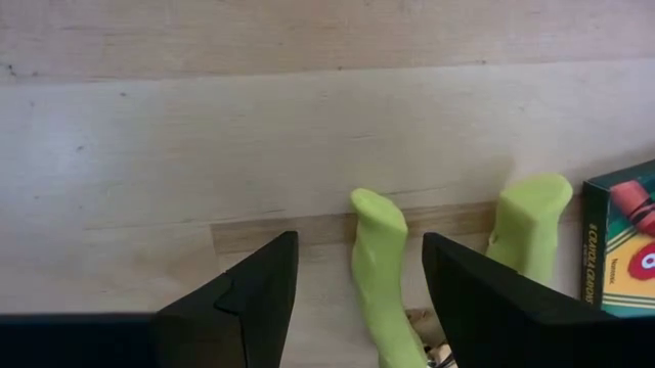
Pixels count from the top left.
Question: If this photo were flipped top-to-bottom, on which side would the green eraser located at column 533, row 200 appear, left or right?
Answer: right

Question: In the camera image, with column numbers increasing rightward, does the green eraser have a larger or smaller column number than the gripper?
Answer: larger

